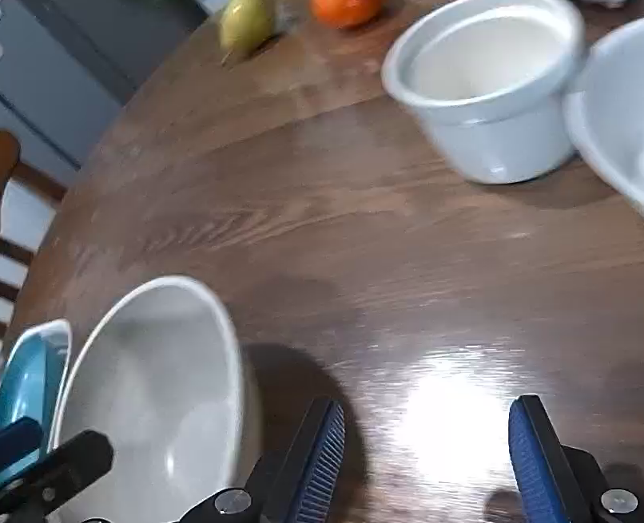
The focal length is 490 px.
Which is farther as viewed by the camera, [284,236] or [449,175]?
[284,236]

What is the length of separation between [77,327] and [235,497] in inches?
14.31

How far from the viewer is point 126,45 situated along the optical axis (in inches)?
46.93

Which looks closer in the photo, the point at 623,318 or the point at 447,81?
the point at 623,318

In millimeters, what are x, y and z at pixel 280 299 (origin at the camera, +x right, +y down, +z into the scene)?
(-22, 20, 260)

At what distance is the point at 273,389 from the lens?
233 mm

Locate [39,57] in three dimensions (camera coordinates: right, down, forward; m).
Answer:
(-0.772, -0.525, 1.071)

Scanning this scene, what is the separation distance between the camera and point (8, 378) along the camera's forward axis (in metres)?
0.377

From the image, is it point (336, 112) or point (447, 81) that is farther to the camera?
point (336, 112)

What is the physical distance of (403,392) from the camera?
0.193m

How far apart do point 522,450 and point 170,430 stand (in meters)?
0.202

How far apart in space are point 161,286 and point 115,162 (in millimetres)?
372

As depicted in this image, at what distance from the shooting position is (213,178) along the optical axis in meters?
0.367

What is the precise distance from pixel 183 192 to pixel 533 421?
0.341 meters

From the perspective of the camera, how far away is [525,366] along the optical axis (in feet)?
0.556

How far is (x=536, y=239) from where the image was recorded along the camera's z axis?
0.193 metres

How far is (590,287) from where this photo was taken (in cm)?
16.9

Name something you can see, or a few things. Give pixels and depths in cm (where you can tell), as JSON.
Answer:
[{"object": "straight-sided bowl", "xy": [489, 83]}, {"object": "large bowl", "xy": [161, 398], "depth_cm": 24.9}]
